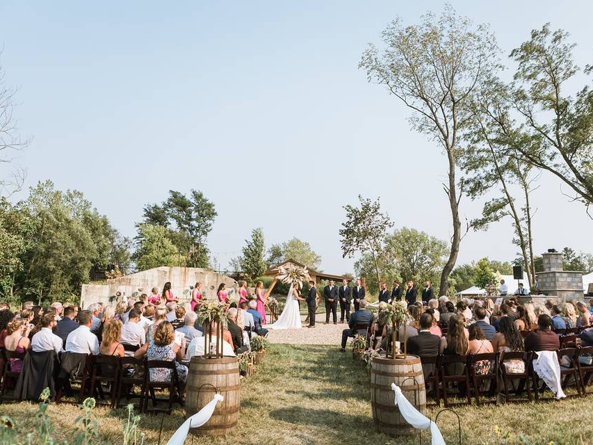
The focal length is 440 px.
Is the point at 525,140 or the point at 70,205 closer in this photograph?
the point at 525,140

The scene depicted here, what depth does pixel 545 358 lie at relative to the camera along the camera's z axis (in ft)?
20.4

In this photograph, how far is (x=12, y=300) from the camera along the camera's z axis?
89.9ft

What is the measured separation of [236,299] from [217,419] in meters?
6.33

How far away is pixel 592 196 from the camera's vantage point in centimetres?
1901

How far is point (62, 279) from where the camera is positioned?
32.8 m

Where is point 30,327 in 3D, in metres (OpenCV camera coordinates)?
(-4.35, 1.73, 7.23)

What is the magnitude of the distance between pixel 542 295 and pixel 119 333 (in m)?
16.5

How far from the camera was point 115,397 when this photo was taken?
19.8ft

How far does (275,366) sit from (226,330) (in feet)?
9.61

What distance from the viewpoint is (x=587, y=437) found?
179 inches

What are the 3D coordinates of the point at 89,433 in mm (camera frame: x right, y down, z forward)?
(-1366, 1392, 2904)

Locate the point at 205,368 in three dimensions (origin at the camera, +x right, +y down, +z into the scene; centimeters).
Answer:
(-102, 163, 489)

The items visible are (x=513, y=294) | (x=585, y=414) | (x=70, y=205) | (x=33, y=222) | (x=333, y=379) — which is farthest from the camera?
(x=70, y=205)

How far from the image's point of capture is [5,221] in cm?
1798

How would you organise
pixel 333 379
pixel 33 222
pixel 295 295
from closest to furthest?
pixel 333 379 → pixel 295 295 → pixel 33 222

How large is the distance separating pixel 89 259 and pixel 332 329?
25253mm

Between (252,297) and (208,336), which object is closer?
(208,336)

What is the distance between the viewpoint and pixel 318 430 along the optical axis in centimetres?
526

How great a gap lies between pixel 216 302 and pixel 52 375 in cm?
274

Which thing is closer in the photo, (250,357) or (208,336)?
(208,336)

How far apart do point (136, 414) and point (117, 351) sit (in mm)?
1108

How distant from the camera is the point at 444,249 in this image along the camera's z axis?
63.7 metres
